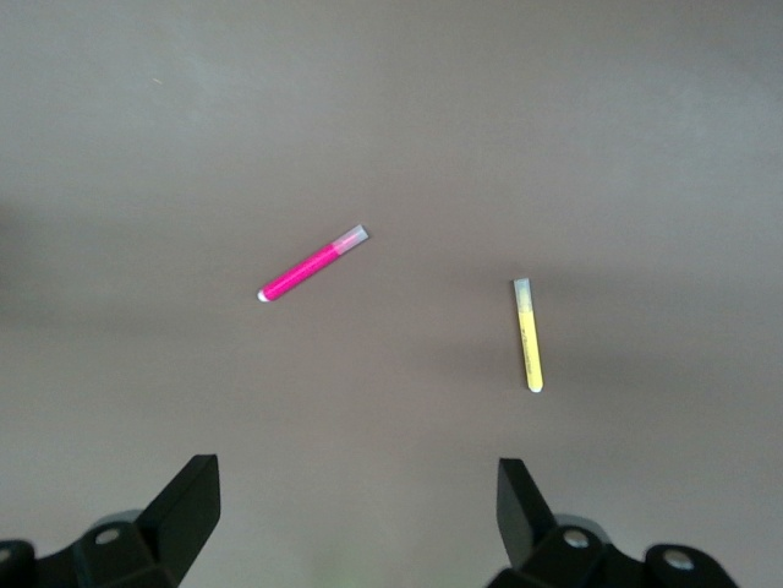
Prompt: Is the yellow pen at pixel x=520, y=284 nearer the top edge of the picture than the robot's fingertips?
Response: Yes.

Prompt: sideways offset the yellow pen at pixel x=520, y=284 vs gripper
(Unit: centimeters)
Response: Best guess: 14.9 cm right.

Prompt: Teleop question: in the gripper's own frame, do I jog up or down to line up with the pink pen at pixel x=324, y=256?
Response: Move up.

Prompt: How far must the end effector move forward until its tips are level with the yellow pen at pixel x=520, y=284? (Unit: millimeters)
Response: 349 mm forward.

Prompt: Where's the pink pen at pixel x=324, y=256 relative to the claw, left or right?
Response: For the pink pen at pixel x=324, y=256, it's left.

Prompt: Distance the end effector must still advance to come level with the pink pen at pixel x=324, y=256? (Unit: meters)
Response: Estimated 0.337 m.

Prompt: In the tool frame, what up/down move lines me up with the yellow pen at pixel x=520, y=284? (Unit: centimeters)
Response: You'd move 3.1 cm up.

